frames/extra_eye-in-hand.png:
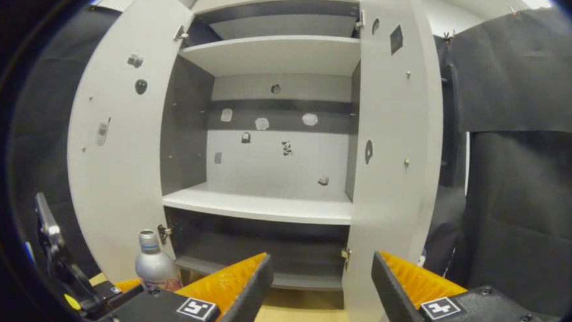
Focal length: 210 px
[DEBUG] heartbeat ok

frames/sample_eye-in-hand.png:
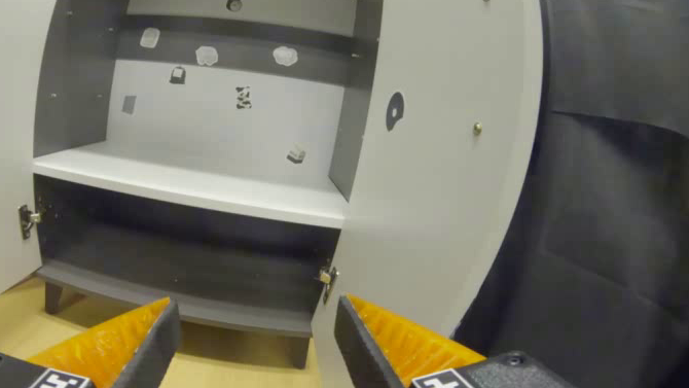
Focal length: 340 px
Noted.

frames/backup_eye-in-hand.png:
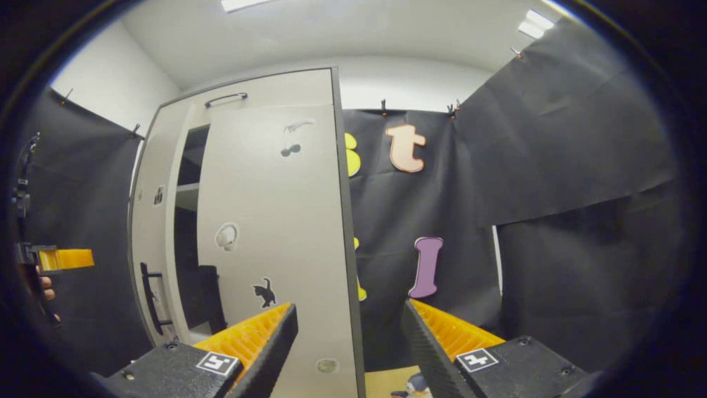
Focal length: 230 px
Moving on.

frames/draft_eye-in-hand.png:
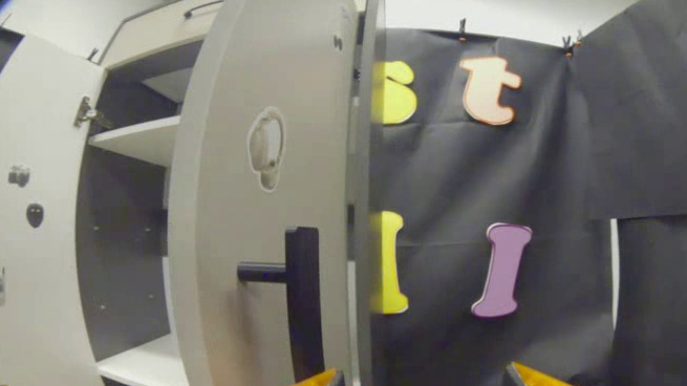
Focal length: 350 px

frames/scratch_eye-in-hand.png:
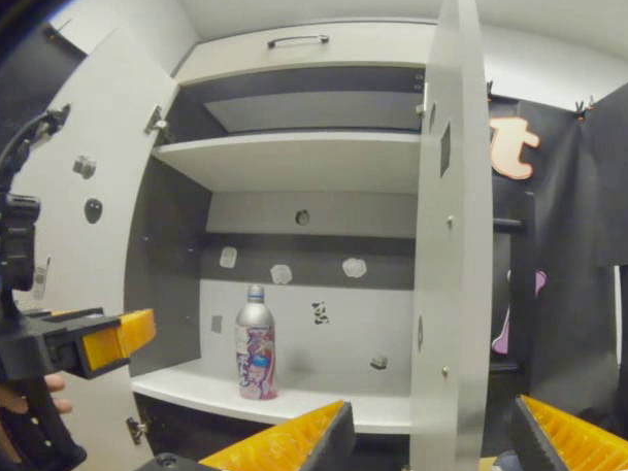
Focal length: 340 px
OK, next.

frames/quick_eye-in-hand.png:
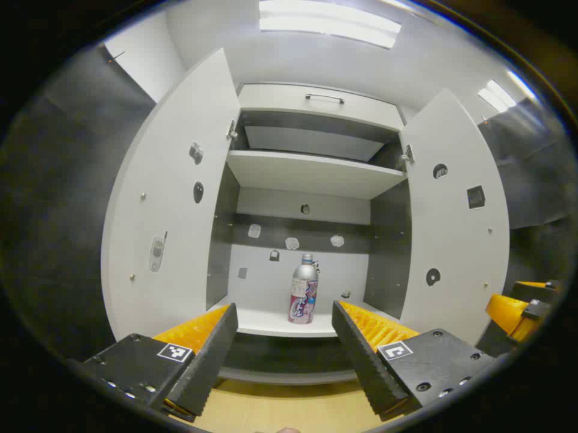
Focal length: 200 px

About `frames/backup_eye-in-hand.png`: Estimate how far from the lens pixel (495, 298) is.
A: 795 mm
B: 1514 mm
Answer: A
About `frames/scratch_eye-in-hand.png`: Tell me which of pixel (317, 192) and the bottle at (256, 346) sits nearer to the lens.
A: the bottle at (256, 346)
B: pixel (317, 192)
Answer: A
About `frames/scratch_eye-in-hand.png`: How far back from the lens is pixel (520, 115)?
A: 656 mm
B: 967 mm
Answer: B
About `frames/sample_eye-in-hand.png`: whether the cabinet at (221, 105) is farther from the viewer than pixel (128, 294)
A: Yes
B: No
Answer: A
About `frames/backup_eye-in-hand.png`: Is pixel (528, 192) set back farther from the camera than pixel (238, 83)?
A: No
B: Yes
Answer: B
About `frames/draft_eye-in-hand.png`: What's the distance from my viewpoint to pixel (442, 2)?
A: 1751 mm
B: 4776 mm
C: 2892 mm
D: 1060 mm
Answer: D
